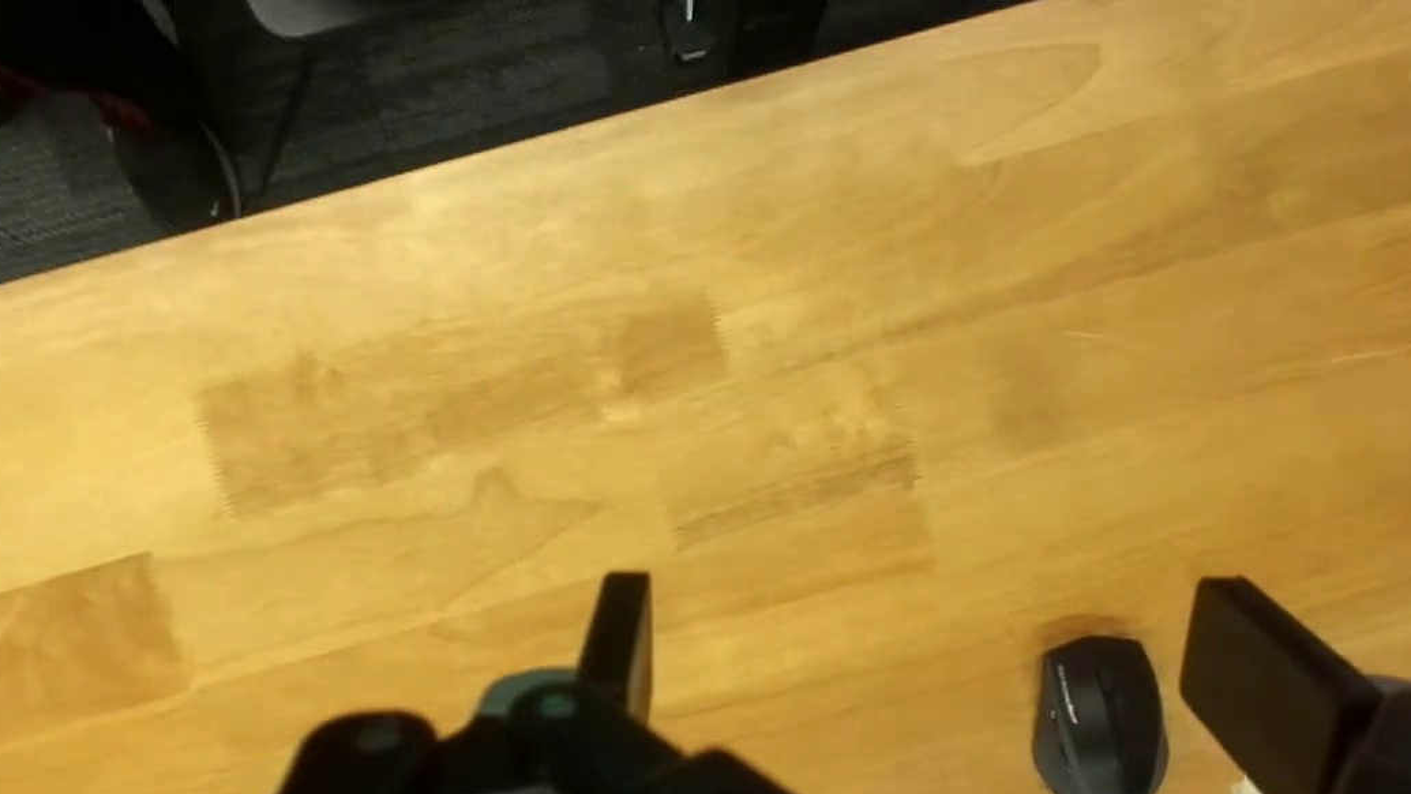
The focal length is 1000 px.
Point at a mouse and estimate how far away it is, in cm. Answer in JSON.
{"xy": [1104, 738], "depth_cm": 51.8}
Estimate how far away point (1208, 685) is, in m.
0.153
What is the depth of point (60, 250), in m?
1.271
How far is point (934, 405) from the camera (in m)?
0.538
